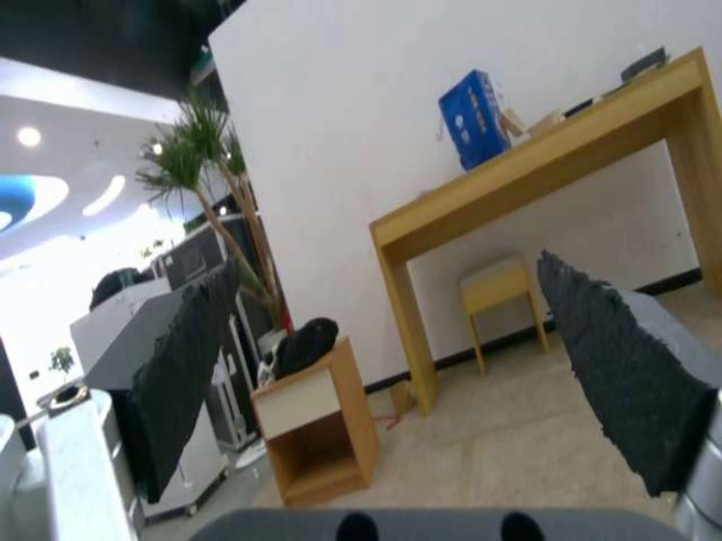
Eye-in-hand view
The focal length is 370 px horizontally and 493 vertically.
Guess how far point <526, 92> is from the lens. Report lengths in feet.
6.0
What's the camera depth reading for point <562, 147>? Report lengths in feet.
5.1
Is point <392, 318> nearer than 3 feet to the camera or not?
No.
I need to know: is point <383, 71> over 4 feet from the camera?
Yes.
What's the z-distance of point <252, 181> from the camera? Report lengths in feet.
8.1
Is it point <310, 158> or point <702, 222> that's farther from the camera?
point <310, 158>
I want to know how far point <392, 318> is from point <702, 222>. Report lengths in feet.
4.8
